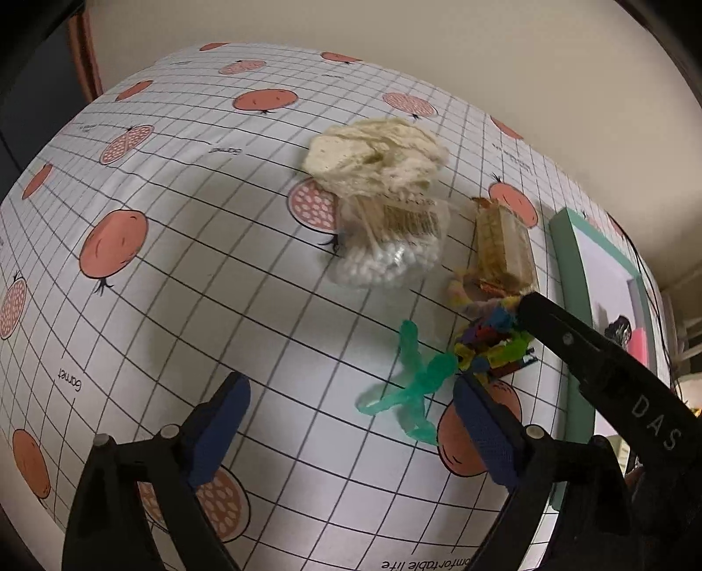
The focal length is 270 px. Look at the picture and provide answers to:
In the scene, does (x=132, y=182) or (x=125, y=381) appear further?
(x=132, y=182)

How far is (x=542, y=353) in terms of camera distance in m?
0.172

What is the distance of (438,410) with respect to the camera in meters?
0.144

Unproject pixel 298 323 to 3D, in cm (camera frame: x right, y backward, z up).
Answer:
(-2.9, -14.8, -1.2)

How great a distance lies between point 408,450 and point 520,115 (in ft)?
1.708

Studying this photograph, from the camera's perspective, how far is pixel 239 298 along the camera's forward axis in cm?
14.7

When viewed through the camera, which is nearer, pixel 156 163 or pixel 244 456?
pixel 244 456

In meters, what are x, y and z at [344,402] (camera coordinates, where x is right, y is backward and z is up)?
(-0.003, -0.137, -0.053)

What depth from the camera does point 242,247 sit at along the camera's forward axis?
0.520 feet

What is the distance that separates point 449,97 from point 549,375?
1.317 feet

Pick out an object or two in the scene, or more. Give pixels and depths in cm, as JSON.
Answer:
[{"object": "pomegranate-print tablecloth", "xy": [175, 263], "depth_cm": 14.6}]

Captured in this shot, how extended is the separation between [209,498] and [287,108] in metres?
0.332

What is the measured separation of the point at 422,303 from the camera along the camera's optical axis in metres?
0.167

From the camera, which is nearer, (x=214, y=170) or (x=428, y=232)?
(x=428, y=232)

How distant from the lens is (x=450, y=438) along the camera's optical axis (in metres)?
0.139

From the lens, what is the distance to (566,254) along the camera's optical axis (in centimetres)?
20.2

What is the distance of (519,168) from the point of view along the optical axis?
10.52 inches

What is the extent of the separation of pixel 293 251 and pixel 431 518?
0.616 feet
